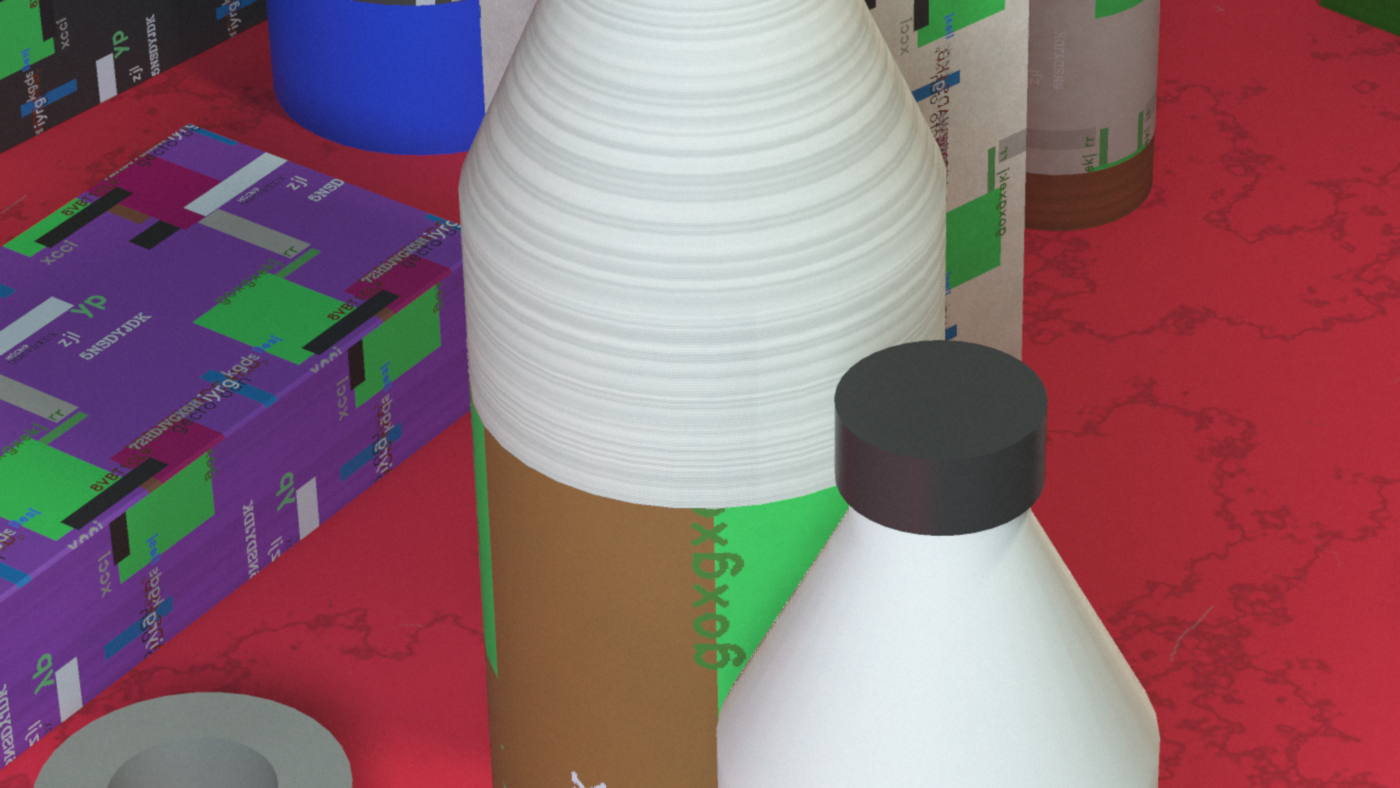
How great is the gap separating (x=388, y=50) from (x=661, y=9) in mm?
396

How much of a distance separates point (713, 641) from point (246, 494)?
0.771 ft

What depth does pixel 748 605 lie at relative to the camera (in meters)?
0.736

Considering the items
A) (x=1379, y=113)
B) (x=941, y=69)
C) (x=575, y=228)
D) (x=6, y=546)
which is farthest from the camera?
(x=1379, y=113)

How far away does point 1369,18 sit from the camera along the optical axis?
1.142 meters

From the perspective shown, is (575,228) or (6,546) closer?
(575,228)

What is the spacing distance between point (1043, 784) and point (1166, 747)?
0.245m

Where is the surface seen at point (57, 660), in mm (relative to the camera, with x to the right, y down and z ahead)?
(-125, 52, 919)

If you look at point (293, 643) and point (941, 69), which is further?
point (293, 643)

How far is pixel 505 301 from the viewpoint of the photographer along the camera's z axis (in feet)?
2.368

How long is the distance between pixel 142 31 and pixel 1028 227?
21.9 cm

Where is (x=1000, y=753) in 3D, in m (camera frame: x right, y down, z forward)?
(0.043, 0.051, 0.671)

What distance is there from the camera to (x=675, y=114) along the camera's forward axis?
2.295ft

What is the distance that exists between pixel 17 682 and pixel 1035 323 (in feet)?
0.826

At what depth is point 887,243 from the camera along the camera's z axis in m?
0.715

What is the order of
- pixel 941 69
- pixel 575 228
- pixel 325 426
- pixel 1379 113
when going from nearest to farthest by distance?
pixel 575 228, pixel 941 69, pixel 325 426, pixel 1379 113

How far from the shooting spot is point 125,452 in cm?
93.7

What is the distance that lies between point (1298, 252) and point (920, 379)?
1.329 ft

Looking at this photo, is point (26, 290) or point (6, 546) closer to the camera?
point (6, 546)

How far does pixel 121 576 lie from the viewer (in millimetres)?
927

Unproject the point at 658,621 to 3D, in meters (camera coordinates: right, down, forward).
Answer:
(-0.006, 0.035, 0.738)

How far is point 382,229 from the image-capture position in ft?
3.293

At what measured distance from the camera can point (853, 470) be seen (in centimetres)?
66.2
